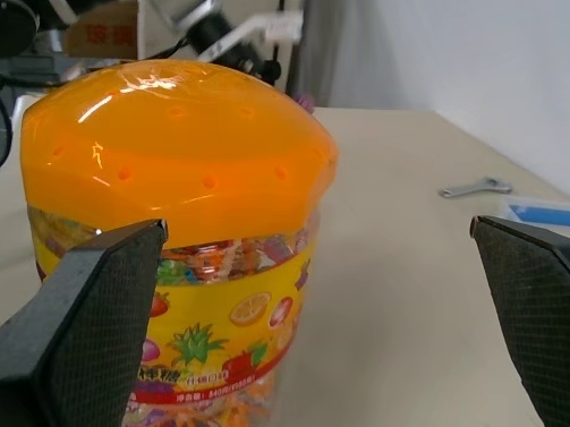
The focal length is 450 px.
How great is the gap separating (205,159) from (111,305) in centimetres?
8.6

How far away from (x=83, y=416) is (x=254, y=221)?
0.100 m

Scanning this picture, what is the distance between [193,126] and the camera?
0.533 feet

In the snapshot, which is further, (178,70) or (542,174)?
(542,174)

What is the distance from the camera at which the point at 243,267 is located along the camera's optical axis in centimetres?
16.8

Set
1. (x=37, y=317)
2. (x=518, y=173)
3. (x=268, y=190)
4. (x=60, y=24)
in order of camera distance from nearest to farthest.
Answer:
(x=37, y=317) < (x=268, y=190) < (x=60, y=24) < (x=518, y=173)

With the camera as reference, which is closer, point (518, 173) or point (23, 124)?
point (23, 124)

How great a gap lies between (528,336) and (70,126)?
15.5 cm

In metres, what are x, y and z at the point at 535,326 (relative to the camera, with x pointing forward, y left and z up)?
(0.076, -0.043, -0.020)

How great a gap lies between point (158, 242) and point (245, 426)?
0.182 m

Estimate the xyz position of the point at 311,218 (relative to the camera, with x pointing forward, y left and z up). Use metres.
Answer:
(0.187, -0.011, -0.002)

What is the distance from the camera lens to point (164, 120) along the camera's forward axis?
0.162 m

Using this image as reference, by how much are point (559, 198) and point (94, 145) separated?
67.0 cm

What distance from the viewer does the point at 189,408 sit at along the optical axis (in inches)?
8.22

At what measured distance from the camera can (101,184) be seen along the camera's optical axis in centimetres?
15.0

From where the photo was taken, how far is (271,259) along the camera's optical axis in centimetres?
17.4

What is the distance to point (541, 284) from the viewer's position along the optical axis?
7.4cm

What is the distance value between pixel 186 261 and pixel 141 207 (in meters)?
0.026

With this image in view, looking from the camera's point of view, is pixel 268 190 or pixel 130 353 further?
pixel 268 190

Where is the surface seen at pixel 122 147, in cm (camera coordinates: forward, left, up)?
(15.4, 5.5, 2.3)

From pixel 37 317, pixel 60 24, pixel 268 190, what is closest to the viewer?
pixel 37 317

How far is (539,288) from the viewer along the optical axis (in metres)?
0.075

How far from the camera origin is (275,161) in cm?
16.2
